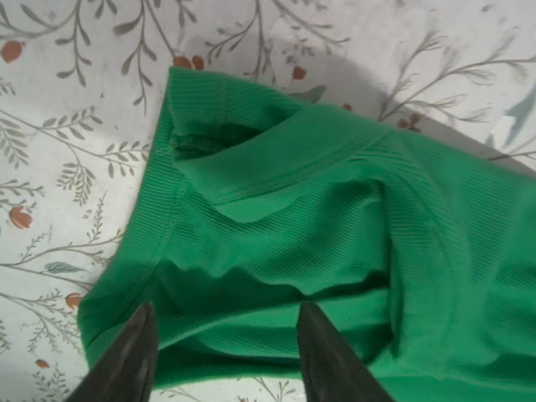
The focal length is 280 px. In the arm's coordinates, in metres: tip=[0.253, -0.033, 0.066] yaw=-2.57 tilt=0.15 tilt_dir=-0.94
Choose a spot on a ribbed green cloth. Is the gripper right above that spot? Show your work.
Ribbed green cloth: at (489, 293)
Going straight down, the gripper lands at: (229, 230)
Error right in the image ≈ 0.142 m
Error up in the image ≈ -0.034 m
Image right, in the arm's axes = (cos(yaw), sin(yaw)) = (cos(-2.57), sin(-2.57)) = (-0.841, -0.541)
Image up, in the arm's axes = (-sin(yaw), cos(yaw)) = (0.541, -0.841)
Move = error right * image right + error up * image up = 0.142 * (-0.841, -0.541) + (-0.034) * (0.541, -0.841) = (-0.138, -0.048) m
Goal = tip + move = (0.253, -0.033) + (-0.138, -0.048) = (0.115, -0.081) m
Length of the move = sqrt((-0.138)^2 + (-0.048)^2) = 0.146 m
Lined up (within 0.02 m)? 0.146 >= 0.02, so no
